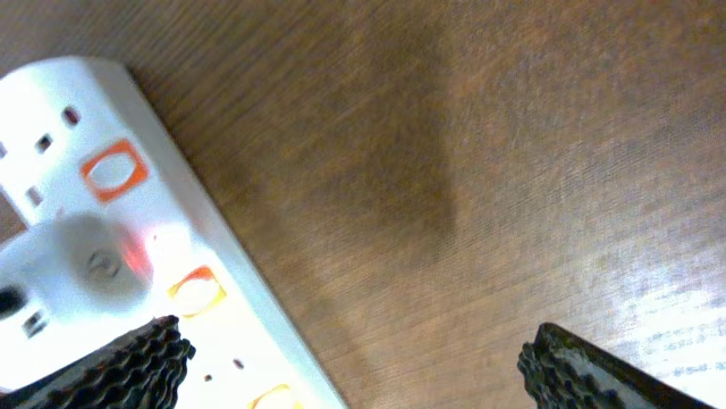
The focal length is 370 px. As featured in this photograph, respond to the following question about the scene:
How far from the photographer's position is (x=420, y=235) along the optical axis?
133 mm

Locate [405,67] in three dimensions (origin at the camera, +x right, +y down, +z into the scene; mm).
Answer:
(15, -44, 120)

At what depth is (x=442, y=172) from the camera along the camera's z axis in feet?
0.41

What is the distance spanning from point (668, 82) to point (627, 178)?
0.03 metres

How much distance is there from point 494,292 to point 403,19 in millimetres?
98

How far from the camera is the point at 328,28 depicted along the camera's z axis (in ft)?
0.41

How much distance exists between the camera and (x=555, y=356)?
8.4cm

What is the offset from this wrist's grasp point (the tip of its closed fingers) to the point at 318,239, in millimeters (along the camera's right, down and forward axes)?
(-16, -21, 49)

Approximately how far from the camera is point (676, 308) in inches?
4.59

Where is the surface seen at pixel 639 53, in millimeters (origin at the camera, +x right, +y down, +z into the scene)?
(79, -42, 103)

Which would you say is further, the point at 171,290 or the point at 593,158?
the point at 171,290

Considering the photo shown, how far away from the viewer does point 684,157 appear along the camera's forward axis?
0.11m

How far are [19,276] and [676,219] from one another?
0.19m

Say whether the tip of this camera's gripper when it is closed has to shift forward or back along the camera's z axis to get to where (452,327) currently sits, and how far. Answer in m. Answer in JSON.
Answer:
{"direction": "forward", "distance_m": 0.044}

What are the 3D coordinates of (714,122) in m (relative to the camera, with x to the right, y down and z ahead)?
(0.100, -0.023, 0.103)

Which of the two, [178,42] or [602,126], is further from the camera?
[178,42]

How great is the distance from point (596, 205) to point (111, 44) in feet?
0.62

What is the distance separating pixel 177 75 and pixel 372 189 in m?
0.09

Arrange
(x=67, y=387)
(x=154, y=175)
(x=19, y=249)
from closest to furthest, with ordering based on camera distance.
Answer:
1. (x=67, y=387)
2. (x=19, y=249)
3. (x=154, y=175)

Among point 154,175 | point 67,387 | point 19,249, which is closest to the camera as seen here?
point 67,387

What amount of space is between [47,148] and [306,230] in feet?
0.32

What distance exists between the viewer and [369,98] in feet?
0.41

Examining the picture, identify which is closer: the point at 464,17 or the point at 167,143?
the point at 464,17

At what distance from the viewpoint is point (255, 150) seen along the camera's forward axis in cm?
14.2

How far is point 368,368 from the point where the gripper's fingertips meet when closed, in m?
0.07

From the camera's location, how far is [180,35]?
0.453 feet

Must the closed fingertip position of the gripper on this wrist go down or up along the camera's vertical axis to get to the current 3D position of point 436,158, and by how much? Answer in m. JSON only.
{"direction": "up", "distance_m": 0.050}
